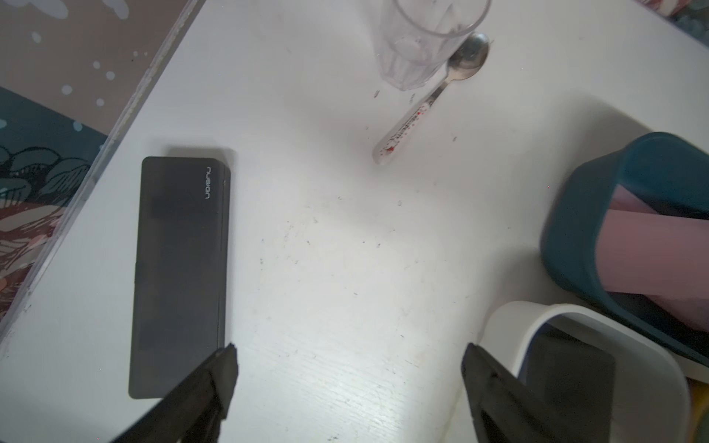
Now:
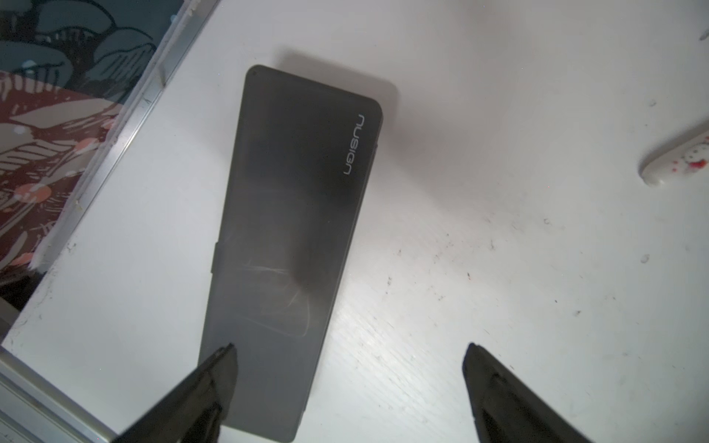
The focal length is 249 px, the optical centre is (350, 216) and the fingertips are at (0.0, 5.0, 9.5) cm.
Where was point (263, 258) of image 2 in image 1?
[170, 263]
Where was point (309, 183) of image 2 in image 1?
[187, 209]
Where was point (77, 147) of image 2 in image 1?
[30, 243]
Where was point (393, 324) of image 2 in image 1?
[271, 290]
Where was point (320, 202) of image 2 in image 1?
[196, 218]
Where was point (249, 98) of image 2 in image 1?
[145, 176]
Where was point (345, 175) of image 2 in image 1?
[207, 199]
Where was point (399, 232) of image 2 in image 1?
[259, 229]
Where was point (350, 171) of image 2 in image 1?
[209, 196]
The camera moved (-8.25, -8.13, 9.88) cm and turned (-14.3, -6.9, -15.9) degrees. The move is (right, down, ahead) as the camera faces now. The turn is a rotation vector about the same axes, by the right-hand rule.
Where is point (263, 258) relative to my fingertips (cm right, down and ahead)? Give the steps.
Match in image 1: (170, 263)
Lens distortion: small
Without the rotation = (170, 263) rotated by (14.3, 6.9, 15.9) degrees = (214, 156)
Parallax in y = 156 - 258 = -102 px
Pixels from centre = 156 - 216 = -60 px
Depth = (focal length · move down - pixels from centre · move ahead) / parallax = (249 · (-8.13) - (-60) · 9.88) / (-102) = (-2024.37 - (-592.8)) / (-102) = -1431.57 / (-102) = 14.0 cm
Right of the camera ≈ -4.9 cm
Down from the camera ≈ 2.2 cm
Offset = (right, down, depth) - fingertips = (-4.9, 2.2, 14.0) - (0.0, 5.0, 9.5) = (-4.9, -2.8, 4.5) cm
Between the fingers? no
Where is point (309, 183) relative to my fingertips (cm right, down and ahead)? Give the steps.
Match in image 1: (187, 209)
Lens distortion: small
Without the rotation = (187, 209) rotated by (14.3, 6.9, 15.9) degrees = (235, 108)
Parallax in y = 108 - 183 = -75 px
Pixels from centre = 108 - 216 = -108 px
Depth = (focal length · move down - pixels from centre · move ahead) / parallax = (249 · (-8.13) - (-108) · 9.88) / (-75) = (-2024.37 - (-1067.04)) / (-75) = -957.33 / (-75) = 12.8 cm
Right of the camera = (x - centre x) · depth / focal length = (309 - 350) · 12.8 / 249 = -2.1 cm
Down from the camera = (y - centre y) · depth / focal length = (183 - 216) · 12.8 / 249 = -1.7 cm
Offset = (right, down, depth) - fingertips = (-2.1, -1.7, 12.8) - (0.0, 5.0, 9.5) = (-2.1, -6.7, 3.3) cm
Between the fingers? no
